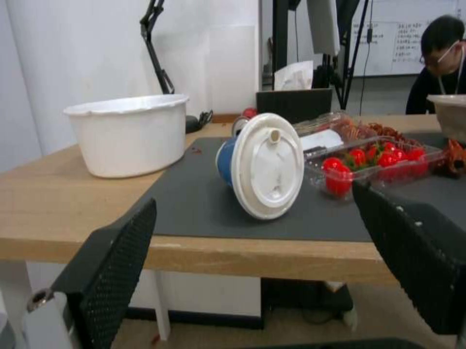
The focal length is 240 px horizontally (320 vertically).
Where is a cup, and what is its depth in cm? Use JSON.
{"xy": [262, 165], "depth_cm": 24.8}
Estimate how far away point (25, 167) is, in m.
0.50
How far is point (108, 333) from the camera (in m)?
0.08
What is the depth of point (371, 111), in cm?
270.7
